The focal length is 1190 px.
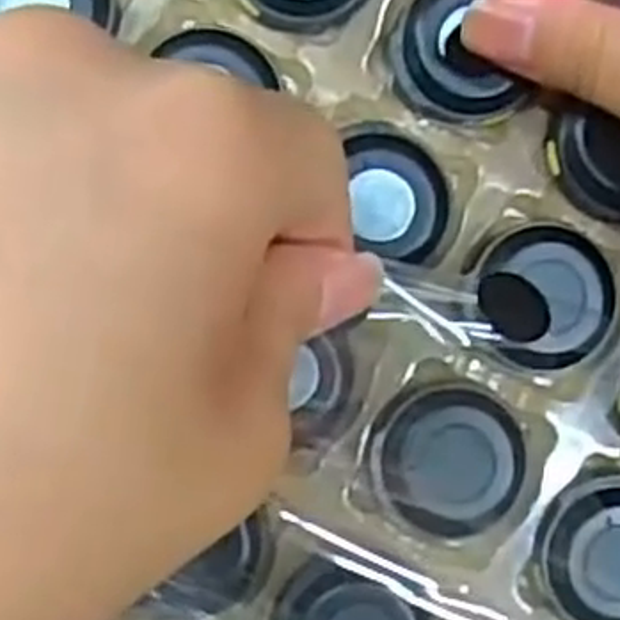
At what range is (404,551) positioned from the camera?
228 millimetres

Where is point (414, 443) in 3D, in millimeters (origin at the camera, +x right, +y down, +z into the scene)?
(20, 25, 226)

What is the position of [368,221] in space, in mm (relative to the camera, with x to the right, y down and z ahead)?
(11, -17, 224)

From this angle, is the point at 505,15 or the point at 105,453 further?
the point at 505,15

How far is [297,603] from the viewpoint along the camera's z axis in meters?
0.23

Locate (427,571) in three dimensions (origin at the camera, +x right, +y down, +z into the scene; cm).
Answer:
(2.2, 4.9, 22.8)

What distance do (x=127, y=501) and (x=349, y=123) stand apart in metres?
0.12

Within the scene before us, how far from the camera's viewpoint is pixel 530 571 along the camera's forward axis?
0.749ft

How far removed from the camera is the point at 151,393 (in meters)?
0.13

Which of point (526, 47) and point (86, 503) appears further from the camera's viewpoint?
point (526, 47)

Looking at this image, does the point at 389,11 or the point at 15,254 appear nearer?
the point at 15,254

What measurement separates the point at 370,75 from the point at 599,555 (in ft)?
0.33

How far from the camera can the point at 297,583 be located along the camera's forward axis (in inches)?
8.89

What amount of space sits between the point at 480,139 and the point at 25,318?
131 mm

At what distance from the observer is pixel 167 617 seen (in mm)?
225

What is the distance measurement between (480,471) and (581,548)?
24 mm

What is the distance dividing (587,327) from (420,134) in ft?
0.16

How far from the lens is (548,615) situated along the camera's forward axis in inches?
8.95

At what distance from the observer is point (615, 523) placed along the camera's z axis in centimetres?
22.6

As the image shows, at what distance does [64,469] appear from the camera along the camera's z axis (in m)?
0.12

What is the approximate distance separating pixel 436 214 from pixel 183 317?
4.27 inches
